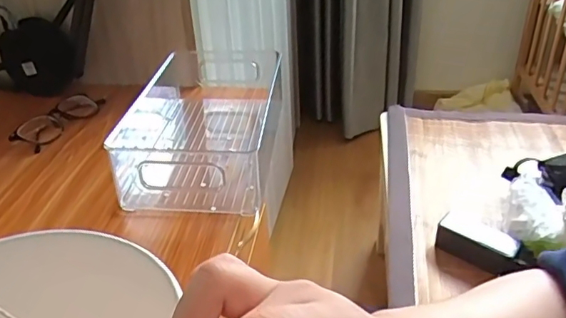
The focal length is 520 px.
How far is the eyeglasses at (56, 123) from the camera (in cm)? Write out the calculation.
Edge pixels: (8, 139), (105, 100)
Physical span ≈ 14.1 cm
Span in the image = √((105 - 8)² + (139 - 100)²) = 105 px
Depth = focal length · physical span / span in the image = 520 · 14.1 / 105 = 69.8 cm
